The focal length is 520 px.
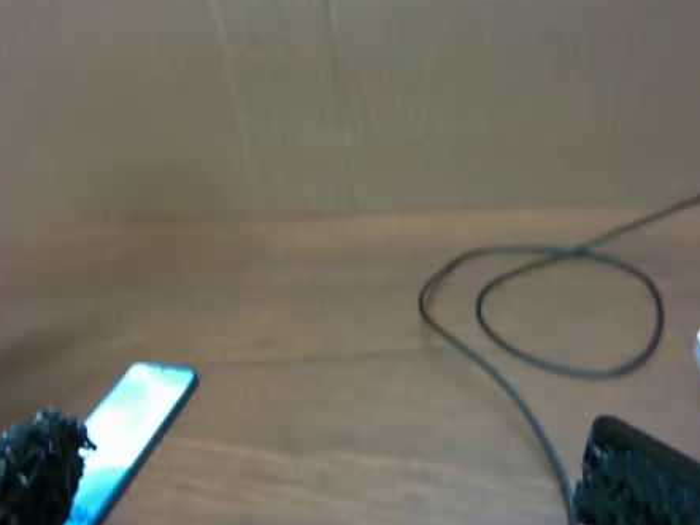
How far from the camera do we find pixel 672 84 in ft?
1.759

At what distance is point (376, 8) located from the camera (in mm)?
560

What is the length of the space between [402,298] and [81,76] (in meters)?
0.532

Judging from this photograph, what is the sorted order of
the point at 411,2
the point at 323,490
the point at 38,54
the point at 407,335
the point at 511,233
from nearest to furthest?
the point at 323,490
the point at 407,335
the point at 411,2
the point at 511,233
the point at 38,54

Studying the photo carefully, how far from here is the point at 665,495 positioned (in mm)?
75

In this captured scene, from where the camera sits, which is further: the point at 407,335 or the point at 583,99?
the point at 583,99

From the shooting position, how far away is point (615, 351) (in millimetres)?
426

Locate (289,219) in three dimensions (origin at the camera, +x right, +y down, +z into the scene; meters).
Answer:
(-0.084, -0.060, 0.712)

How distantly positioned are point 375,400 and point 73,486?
343 mm

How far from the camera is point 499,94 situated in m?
0.579

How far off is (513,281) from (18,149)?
746 millimetres

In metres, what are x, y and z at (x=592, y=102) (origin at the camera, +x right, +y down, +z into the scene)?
(0.265, -0.175, 0.562)

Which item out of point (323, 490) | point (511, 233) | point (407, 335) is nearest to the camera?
point (323, 490)

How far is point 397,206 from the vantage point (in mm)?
681

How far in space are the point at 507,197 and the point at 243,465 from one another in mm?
441

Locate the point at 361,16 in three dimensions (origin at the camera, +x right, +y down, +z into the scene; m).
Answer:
(0.012, -0.274, 0.567)

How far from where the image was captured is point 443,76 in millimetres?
581

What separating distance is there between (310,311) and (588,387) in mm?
263

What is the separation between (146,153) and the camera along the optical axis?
2.373 ft

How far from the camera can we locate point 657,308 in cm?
45.9

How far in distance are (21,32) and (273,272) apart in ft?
1.568

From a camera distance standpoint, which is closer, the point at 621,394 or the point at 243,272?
the point at 621,394

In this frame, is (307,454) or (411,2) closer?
(307,454)
